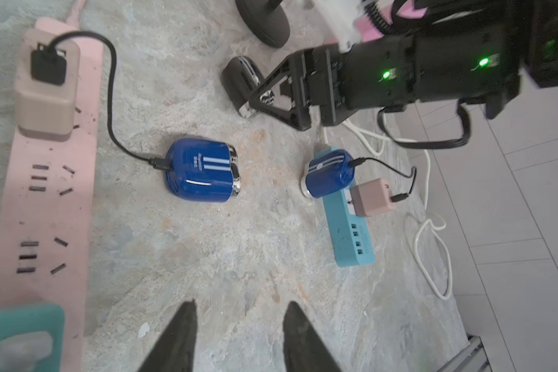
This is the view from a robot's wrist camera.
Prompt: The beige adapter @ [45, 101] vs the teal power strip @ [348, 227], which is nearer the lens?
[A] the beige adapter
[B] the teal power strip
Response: [A] the beige adapter

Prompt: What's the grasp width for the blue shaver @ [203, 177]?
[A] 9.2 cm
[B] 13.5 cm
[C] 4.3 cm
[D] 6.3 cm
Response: [D] 6.3 cm

